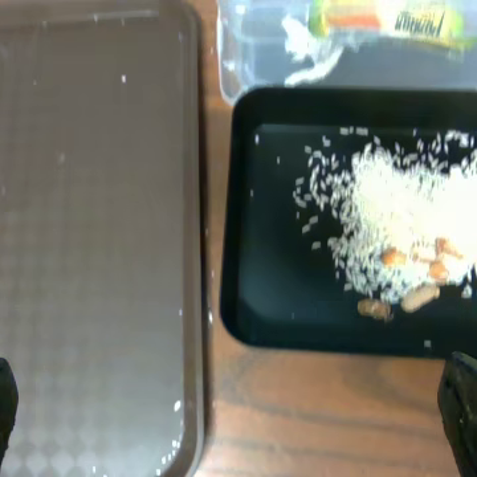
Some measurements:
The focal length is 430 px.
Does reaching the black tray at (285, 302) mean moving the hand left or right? Right.
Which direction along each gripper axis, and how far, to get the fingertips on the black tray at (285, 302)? 1.8 inches to the right, 3.9 inches down, 7.4 inches forward.
